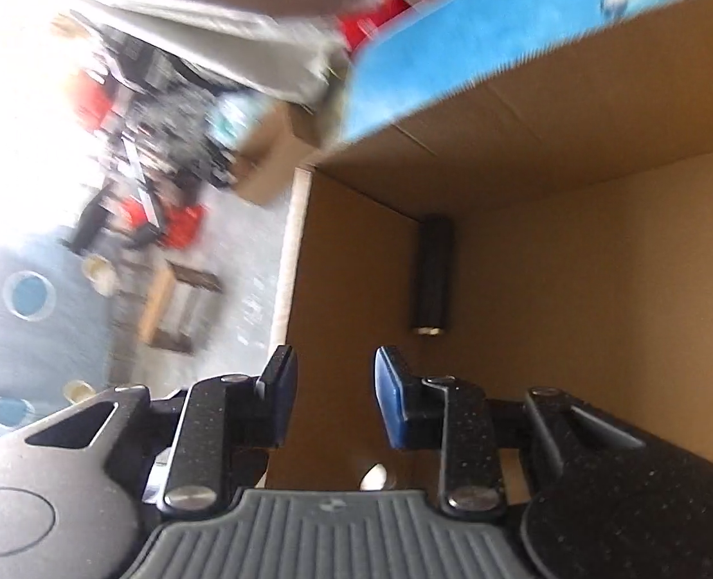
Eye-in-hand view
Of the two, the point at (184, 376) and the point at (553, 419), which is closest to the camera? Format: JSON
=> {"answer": "point at (553, 419)"}
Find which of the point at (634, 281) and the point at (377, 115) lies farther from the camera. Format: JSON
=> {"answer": "point at (377, 115)"}
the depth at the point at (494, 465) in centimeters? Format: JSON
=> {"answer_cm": 6.7}
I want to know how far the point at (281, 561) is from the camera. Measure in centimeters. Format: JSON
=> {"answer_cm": 4.9}
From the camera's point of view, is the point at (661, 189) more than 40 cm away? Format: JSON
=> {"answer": false}
